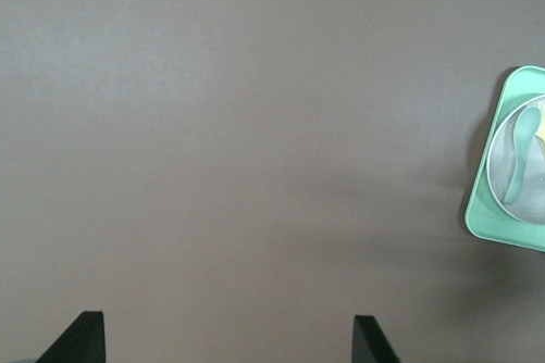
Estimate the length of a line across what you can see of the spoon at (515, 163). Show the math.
True size ≈ 15.0 cm
Endpoints: (504, 203), (532, 107)
Size in the image = sqrt((532 - 504)^2 + (203 - 107)^2) = 100 px
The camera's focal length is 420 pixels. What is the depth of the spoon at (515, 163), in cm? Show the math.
Distance from the camera = focal length * true size / size in the image = 420 * 15.0 / 100 = 63.0 cm
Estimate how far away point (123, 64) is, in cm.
60.3
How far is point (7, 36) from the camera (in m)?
0.592
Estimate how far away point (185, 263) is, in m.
0.644
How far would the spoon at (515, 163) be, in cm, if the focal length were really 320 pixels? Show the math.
Distance from the camera = focal length * true size / size in the image = 320 * 15.0 / 100 = 48.0 cm
